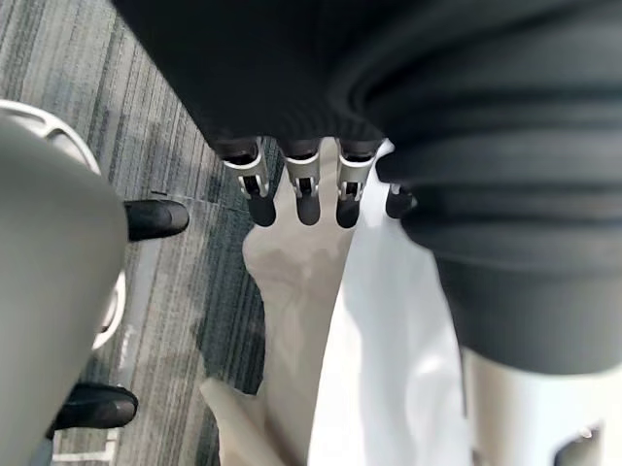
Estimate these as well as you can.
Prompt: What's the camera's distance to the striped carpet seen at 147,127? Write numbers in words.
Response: Fifty-two centimetres.

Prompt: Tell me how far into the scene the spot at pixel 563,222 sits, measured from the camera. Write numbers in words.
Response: Five centimetres.

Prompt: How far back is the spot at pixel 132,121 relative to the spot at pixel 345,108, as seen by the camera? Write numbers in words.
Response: Forty-four centimetres.

